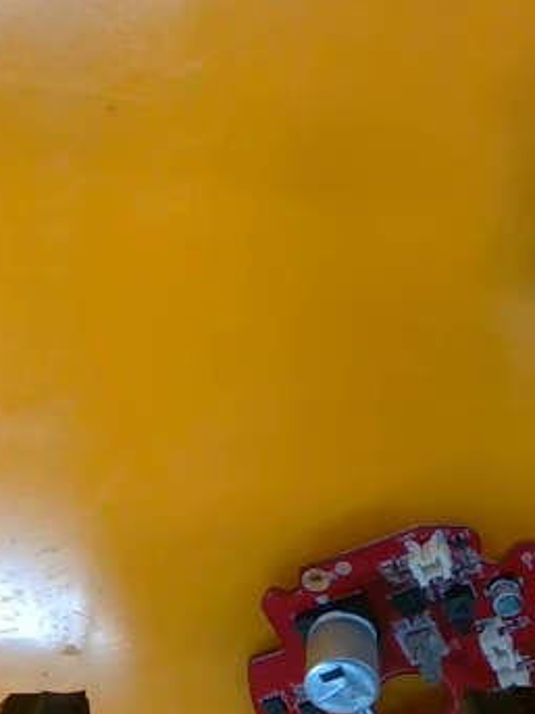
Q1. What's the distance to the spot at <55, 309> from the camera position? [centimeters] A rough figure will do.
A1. The spot at <55, 309> sits about 17 centimeters away.

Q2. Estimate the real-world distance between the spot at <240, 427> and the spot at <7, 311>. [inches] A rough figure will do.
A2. They're about 2 inches apart.

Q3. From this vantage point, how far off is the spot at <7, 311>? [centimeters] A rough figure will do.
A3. About 17 centimeters.

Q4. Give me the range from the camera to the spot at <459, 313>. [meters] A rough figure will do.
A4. Depth: 0.17 meters.

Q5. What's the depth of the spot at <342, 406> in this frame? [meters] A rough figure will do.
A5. Roughly 0.18 meters.

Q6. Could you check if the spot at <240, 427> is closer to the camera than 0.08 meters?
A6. Nope.

